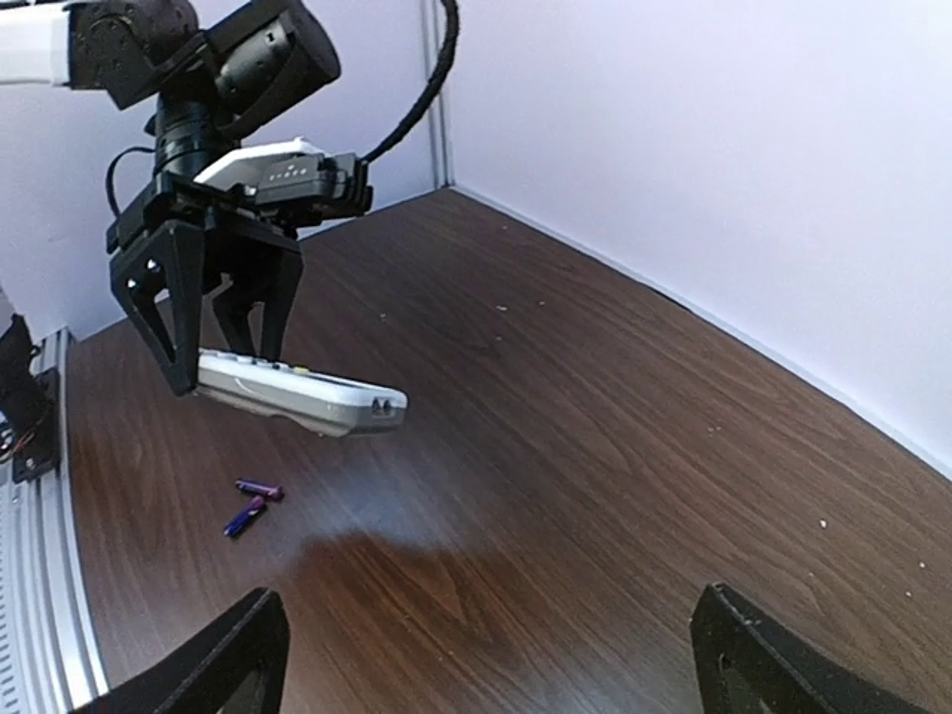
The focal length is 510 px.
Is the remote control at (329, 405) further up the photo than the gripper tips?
Yes.
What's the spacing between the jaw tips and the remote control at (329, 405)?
110 mm.
